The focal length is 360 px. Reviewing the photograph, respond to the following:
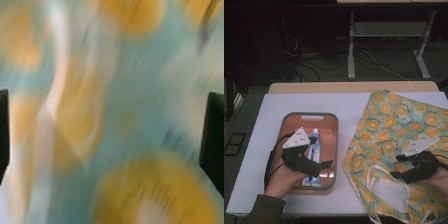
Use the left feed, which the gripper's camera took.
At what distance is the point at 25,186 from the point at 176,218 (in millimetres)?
58

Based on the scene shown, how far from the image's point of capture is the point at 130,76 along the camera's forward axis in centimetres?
15.7

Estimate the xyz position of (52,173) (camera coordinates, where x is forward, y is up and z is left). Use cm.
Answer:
(14.1, -2.4, 2.4)

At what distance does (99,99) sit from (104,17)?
1.63 inches

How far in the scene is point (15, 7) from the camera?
16.6cm

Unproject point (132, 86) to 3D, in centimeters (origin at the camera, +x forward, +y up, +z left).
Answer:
(15.6, 1.1, -0.8)

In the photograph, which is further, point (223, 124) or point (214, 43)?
point (214, 43)

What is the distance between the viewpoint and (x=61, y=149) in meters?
0.14

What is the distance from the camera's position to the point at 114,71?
15.8 centimetres

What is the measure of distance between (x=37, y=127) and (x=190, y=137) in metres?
0.06

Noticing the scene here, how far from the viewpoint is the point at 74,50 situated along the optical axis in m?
0.16

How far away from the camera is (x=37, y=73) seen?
0.15 meters

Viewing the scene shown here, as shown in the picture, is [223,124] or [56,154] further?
[56,154]

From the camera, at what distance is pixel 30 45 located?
0.16 metres

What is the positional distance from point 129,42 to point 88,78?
0.085ft

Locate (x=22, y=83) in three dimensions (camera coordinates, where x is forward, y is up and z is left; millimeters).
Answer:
(153, 13, 40)

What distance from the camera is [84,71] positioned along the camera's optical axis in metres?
0.16

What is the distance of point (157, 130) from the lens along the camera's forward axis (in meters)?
0.15

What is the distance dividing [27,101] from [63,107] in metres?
0.02

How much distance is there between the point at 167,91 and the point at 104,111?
0.03 metres

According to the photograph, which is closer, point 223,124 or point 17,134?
point 223,124
